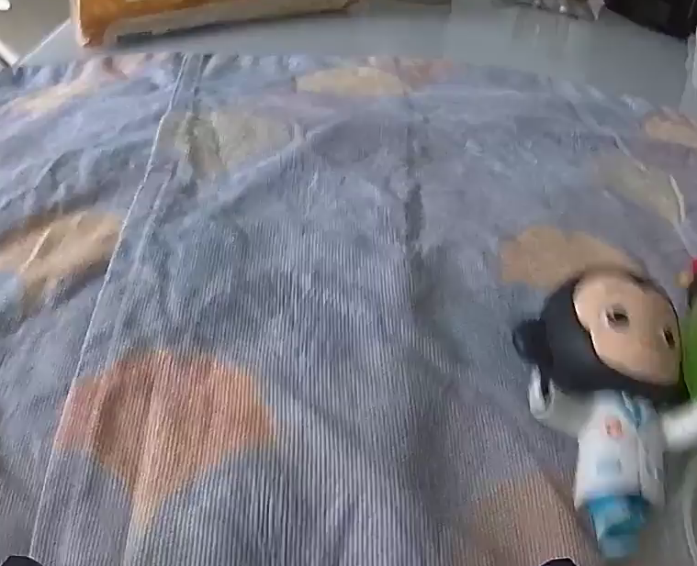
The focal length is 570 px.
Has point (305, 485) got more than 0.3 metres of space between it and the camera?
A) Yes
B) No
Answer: B
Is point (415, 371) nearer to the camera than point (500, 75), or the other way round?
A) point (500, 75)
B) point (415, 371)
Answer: B
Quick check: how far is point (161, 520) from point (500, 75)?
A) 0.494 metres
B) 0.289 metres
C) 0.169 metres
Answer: B
